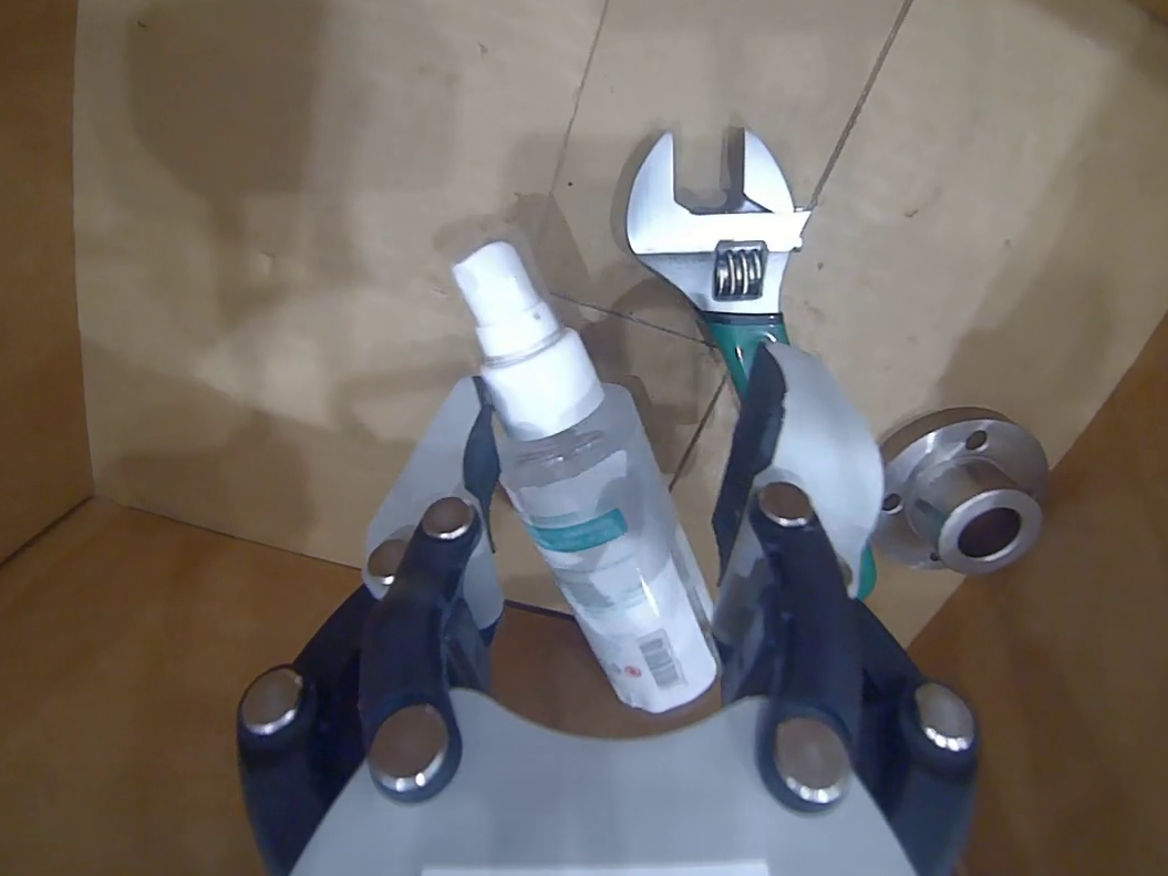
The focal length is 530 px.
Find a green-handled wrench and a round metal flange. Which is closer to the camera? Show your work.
Green-handled wrench: pixel (723, 260), depth ≈ 13.0 cm
Round metal flange: pixel (964, 471), depth ≈ 15.6 cm
Depths: 13.0 < 15.6
Closer: green-handled wrench
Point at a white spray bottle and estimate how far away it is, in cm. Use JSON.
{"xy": [580, 475], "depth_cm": 11.3}
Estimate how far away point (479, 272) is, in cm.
11.0
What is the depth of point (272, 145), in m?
0.122
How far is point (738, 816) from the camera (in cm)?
5.2
